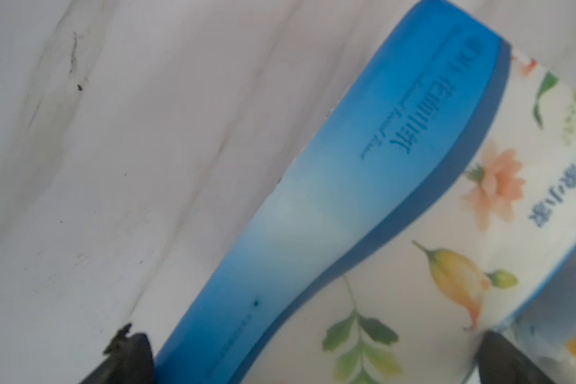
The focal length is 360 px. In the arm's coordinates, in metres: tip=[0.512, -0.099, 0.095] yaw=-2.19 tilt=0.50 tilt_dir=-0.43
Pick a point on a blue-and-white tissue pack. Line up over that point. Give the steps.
Blue-and-white tissue pack: at (465, 165)
Spot straight below the gripper: (317, 354)
Error right in the image ≈ 0.035 m
Error up in the image ≈ 0.047 m
Image right, in the arm's axes = (cos(yaw), sin(yaw)) = (cos(-2.19), sin(-2.19)) = (-0.580, -0.814)
Image up, in the arm's axes = (-sin(yaw), cos(yaw)) = (0.814, -0.580)
Move = error right × image right + error up × image up = 0.035 × (-0.580, -0.814) + 0.047 × (0.814, -0.580) = (0.018, -0.056) m
Target = tip + move = (0.512, -0.099) + (0.018, -0.056) = (0.530, -0.155) m
Distance to move = √(0.018² + (-0.056)²) = 0.059 m
Already lined up (within 0.02 m)? 0.059 ≥ 0.02, so no
